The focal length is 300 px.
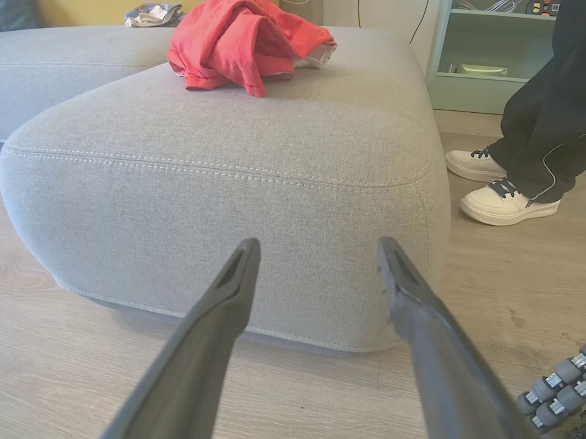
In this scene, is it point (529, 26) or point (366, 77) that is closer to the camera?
point (366, 77)

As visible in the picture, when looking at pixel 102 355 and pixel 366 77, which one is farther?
pixel 102 355

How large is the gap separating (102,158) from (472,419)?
372mm

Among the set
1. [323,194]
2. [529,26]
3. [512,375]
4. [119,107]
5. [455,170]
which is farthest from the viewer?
[529,26]

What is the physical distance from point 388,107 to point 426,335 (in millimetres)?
335

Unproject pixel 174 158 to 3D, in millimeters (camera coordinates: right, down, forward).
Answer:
(-116, -61, 307)

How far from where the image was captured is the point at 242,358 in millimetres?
491

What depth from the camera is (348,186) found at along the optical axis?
269mm

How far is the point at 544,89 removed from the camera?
60.3 cm

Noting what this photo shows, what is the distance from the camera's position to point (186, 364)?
2.58 inches

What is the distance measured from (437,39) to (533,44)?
47.4 cm

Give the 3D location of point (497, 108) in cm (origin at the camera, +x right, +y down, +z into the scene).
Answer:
(102.3, -55.8, 136.8)

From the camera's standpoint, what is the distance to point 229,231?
12.05 inches

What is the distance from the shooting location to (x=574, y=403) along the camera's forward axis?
262 mm

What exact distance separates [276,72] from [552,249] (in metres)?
0.74

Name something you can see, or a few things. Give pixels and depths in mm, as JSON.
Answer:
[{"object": "teal shelf", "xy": [476, 61], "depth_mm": 1399}, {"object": "plain red garment", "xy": [243, 42], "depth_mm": 314}]

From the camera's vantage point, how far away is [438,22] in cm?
130.2

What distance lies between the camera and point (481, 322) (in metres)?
0.51
